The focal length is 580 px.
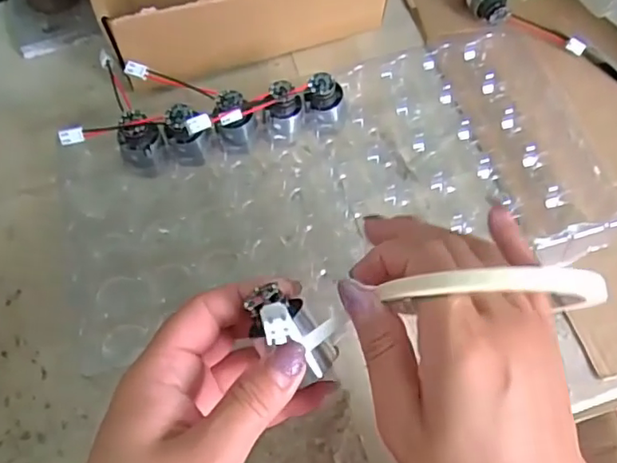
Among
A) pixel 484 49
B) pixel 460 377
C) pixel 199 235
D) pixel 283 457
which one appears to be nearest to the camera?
pixel 460 377

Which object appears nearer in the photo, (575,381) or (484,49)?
(575,381)

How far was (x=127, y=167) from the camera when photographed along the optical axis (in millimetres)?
395

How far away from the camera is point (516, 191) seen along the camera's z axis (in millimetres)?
392

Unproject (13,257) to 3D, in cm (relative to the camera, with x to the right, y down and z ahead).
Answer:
(-19.3, 1.7, 38.5)

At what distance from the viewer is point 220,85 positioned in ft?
1.467

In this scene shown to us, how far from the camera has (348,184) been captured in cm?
40.0

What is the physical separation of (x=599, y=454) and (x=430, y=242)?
2.225 ft

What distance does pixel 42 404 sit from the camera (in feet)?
1.114

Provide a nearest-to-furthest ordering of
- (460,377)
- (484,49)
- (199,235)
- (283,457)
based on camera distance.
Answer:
(460,377)
(283,457)
(199,235)
(484,49)

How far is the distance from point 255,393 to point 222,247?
0.536 ft

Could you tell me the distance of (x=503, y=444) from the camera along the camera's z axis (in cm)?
20.0

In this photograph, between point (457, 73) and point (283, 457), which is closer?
point (283, 457)

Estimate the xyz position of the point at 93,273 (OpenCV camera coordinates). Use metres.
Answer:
(-0.132, 0.026, 0.361)

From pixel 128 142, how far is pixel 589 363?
32.4 centimetres

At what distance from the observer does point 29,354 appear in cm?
35.1

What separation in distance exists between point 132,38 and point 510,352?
0.313 m

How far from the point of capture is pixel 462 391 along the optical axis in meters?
0.203

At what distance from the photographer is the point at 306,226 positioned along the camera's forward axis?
37.7 cm

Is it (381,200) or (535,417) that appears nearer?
(535,417)

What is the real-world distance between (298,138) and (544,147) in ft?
0.576

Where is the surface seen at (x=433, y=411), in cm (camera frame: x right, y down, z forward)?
(4.5, 6.5, 20.6)

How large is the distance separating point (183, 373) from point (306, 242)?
6.34 inches
